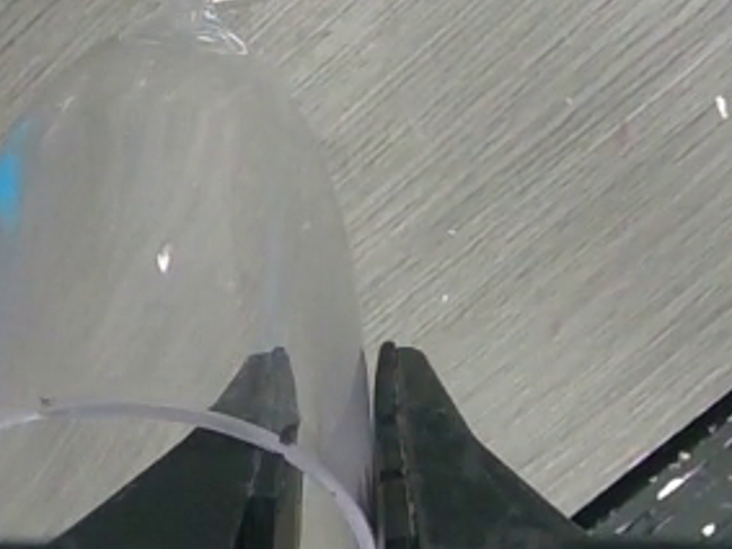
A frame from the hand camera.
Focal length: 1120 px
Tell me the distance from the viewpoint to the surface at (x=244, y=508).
3.5 in

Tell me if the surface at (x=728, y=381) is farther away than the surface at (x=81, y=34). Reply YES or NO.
YES

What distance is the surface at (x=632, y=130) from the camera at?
14.4 in

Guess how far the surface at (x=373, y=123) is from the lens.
13.7 in

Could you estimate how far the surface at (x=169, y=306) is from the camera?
4.9 in

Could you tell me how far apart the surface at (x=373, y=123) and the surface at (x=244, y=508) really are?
10.5 in

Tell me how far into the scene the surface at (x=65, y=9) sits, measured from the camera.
12.4 in

